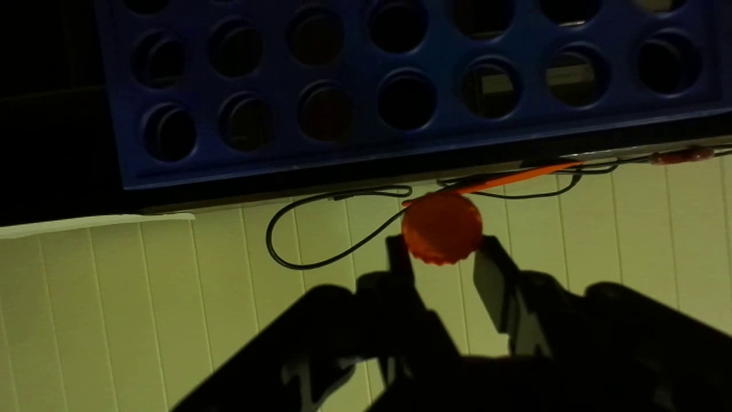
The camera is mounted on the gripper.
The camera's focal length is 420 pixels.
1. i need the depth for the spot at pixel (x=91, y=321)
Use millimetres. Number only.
684
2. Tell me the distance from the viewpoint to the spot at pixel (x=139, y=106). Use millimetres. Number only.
181
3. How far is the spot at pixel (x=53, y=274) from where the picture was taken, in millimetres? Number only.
682
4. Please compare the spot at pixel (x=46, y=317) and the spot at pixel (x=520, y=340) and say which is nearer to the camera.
spot at pixel (x=520, y=340)
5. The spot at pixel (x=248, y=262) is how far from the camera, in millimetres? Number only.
665
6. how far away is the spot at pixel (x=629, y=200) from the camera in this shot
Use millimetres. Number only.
632
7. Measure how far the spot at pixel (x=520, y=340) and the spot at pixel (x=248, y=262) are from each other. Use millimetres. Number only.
590
